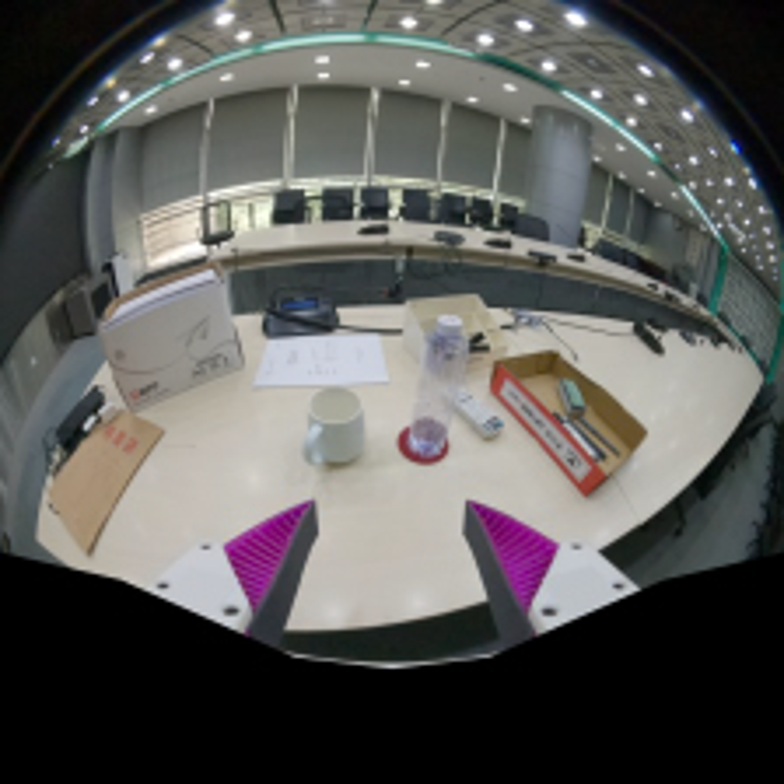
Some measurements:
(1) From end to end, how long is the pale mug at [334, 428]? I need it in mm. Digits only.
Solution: 113
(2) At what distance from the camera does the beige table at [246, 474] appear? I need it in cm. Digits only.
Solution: 44
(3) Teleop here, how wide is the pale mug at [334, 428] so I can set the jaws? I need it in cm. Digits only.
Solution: 8
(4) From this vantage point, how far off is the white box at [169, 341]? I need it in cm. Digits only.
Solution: 50
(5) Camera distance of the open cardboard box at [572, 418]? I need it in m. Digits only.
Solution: 0.59
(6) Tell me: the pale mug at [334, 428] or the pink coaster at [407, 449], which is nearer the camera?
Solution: pale mug
